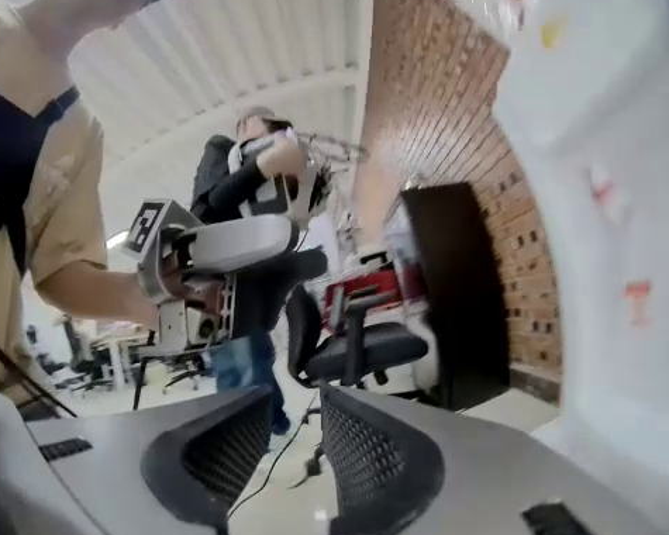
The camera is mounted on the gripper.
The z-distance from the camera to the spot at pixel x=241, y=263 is 136 millimeters.
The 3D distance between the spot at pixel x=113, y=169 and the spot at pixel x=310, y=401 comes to 3517 millimeters.
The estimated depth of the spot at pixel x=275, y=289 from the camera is 210 millimeters.
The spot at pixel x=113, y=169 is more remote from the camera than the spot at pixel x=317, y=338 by 921 millimeters.
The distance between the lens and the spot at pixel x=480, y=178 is 933 millimeters.
